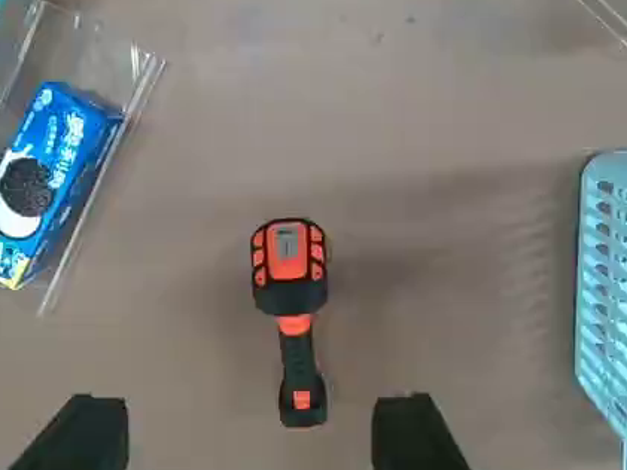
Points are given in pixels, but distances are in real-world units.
The distance separating the spot at column 106, row 101 and the spot at column 3, row 95 is roughly 9.6 cm.
In the real scene, the spot at column 215, row 458 and the spot at column 341, row 421 are separated by 14.8 cm, point to point.
Of the spot at column 215, row 458 and the spot at column 106, row 101, the one with the larger depth is the spot at column 215, row 458.
The range from the camera to the spot at column 511, row 238 is 59.2 cm.
Seen from the camera, the spot at column 516, row 460 lies at a depth of 65.6 cm.
As for the spot at column 3, row 95 and the spot at column 341, row 421, the farther away is the spot at column 341, row 421.
From the viewpoint of this photo, the spot at column 244, row 313 is 60.3 cm away.
The vector from the spot at column 511, row 238 to the spot at column 244, row 313 has a length of 28.4 cm.
